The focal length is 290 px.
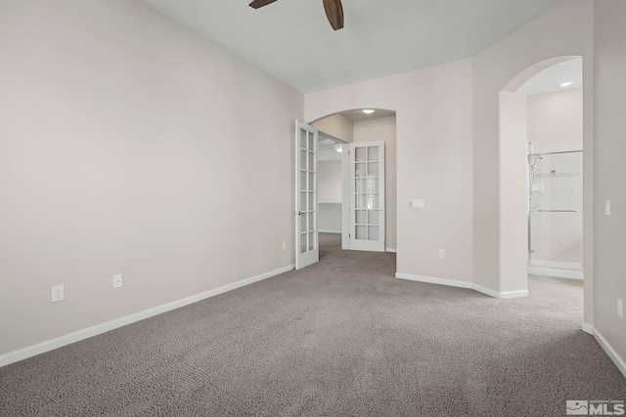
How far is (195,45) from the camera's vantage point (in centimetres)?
316

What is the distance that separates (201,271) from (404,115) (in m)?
3.35

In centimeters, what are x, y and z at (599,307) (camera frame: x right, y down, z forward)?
(220, 76, 223)

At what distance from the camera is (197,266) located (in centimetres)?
320

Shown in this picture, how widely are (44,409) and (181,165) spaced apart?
2139mm

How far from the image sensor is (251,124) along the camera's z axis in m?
3.93

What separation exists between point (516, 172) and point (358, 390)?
2985mm

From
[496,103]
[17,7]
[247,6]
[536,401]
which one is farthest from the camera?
[496,103]

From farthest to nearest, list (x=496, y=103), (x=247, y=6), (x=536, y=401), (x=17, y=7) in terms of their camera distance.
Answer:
(x=496, y=103) > (x=247, y=6) > (x=17, y=7) > (x=536, y=401)

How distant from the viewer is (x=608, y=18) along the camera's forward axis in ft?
6.71

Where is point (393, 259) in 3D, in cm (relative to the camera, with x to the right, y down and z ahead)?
(153, 96, 550)

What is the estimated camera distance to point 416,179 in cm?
404

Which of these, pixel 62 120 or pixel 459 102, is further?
pixel 459 102

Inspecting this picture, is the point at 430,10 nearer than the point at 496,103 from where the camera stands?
Yes

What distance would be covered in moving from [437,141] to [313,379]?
3.31m

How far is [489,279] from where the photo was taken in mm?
3412

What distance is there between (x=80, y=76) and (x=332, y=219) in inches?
322

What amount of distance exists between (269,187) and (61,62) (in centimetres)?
256

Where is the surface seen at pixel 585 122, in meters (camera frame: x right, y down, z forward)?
(2.21, -0.70, 2.35)

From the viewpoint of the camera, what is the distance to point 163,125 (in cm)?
286

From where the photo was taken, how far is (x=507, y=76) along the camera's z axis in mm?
3135

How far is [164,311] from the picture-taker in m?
2.89

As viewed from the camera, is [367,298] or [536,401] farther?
[367,298]
